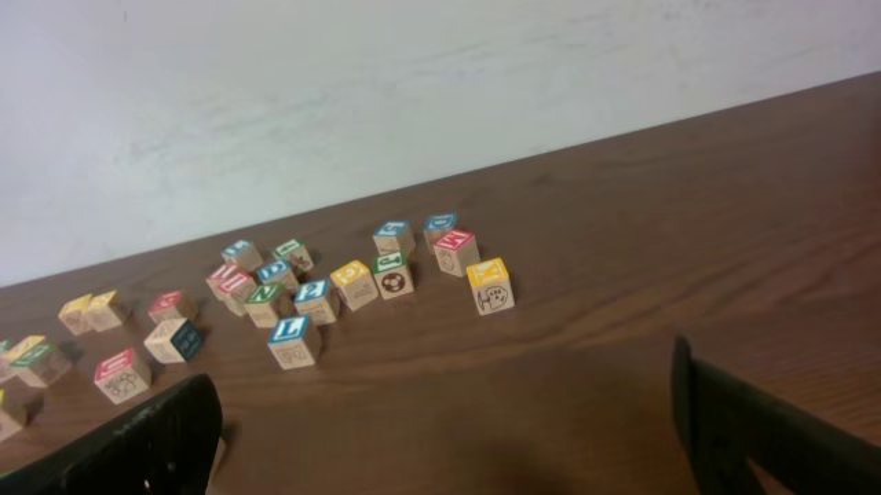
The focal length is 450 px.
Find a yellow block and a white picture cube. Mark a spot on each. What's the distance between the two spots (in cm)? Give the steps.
Yellow block: at (487, 272), depth: about 36.0 cm
White picture cube: at (295, 341), depth: about 35.3 cm
Difference across the image: about 16.3 cm
Depth difference = 36.0 - 35.3 = 0.7 cm
Total distance = sqrt(difference across the image^2 + depth difference^2) = sqrt(16.3^2 + 0.7^2) = 16.3 cm
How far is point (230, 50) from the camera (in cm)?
53.8
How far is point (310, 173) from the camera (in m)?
0.621
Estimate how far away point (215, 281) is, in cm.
47.3
